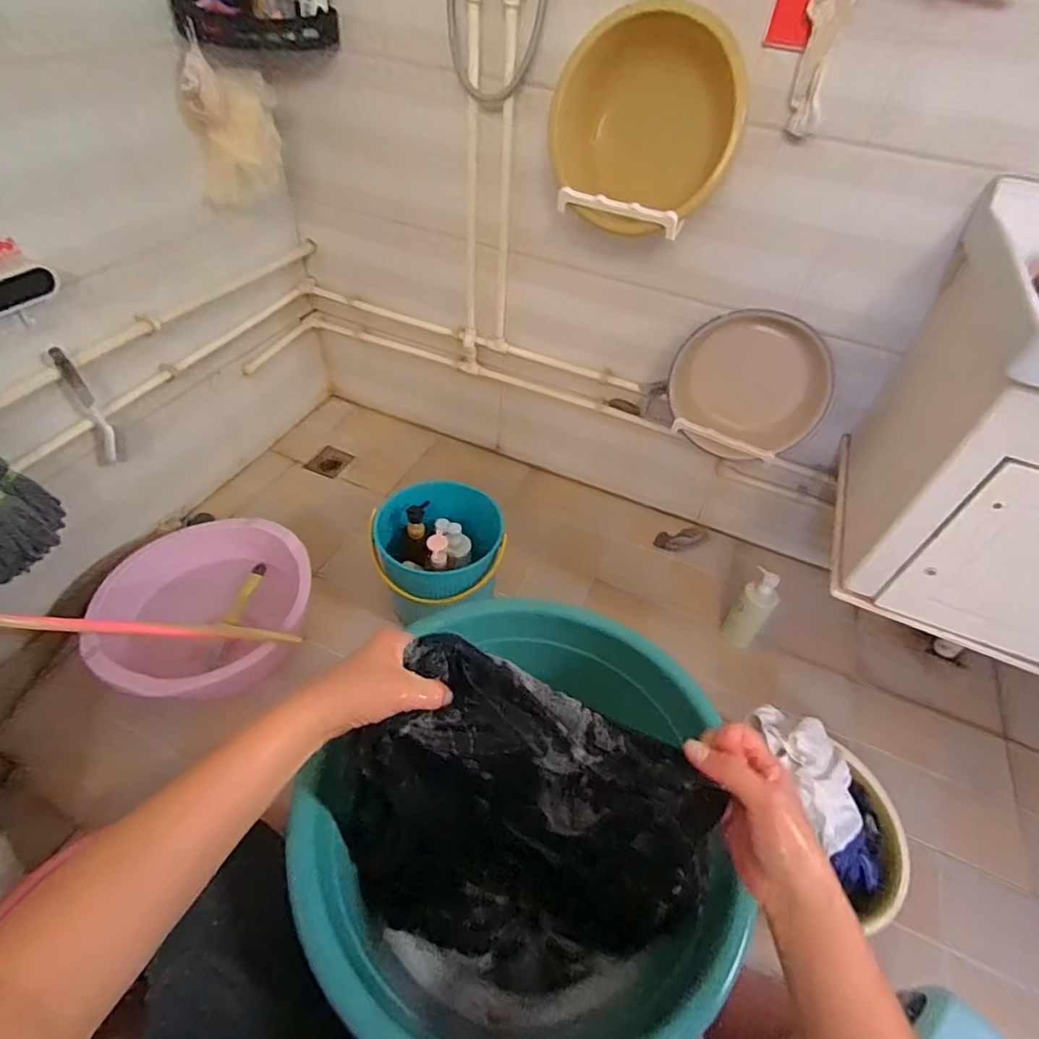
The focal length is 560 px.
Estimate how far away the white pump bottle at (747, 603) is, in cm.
121.7
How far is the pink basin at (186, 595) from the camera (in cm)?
108.7
